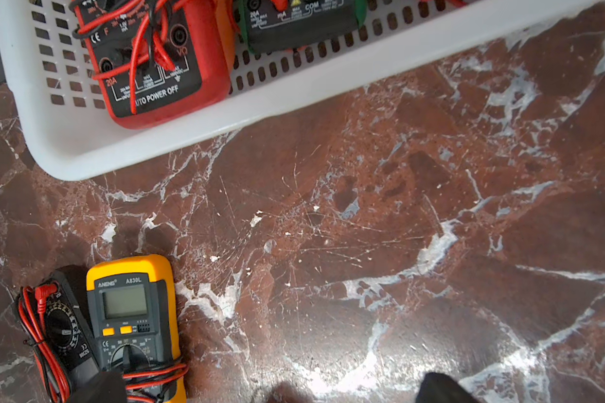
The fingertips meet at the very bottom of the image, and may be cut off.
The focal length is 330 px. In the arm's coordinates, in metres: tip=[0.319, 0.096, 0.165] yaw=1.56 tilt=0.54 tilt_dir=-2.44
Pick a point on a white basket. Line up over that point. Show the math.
White basket: at (317, 93)
Spot straight below the gripper: (349, 257)
Error right in the image ≈ 0.000 m
Error up in the image ≈ 0.089 m
Image right, in the arm's axes = (cos(yaw), sin(yaw)) = (cos(1.56), sin(1.56)) = (0.011, 1.000)
Image up, in the arm's axes = (-sin(yaw), cos(yaw)) = (-1.000, 0.011)
Move = error right × image right + error up × image up = 0.000 × (0.011, 1.000) + 0.089 × (-1.000, 0.011) = (-0.089, 0.001) m
New position = tip + move = (0.319, 0.096) + (-0.089, 0.001) = (0.230, 0.097) m
Distance to move = √((-0.089)² + 0.001²) = 0.089 m
Lined up already (within 0.02 m)? 0.089 ≥ 0.02, so no
